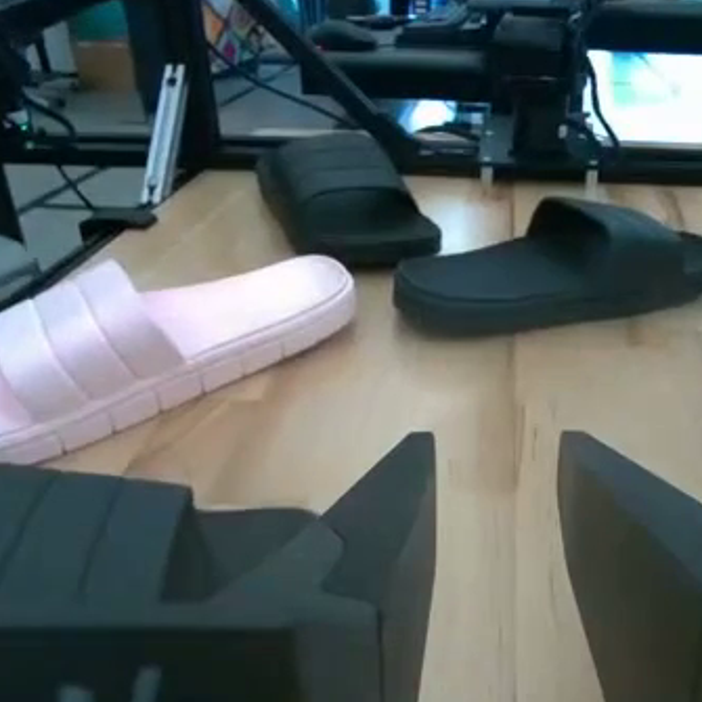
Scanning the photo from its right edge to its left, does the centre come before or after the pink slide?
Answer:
before
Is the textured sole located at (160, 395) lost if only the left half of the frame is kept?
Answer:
no
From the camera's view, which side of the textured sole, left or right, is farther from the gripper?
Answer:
left
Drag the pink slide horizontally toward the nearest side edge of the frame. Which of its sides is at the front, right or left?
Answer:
left
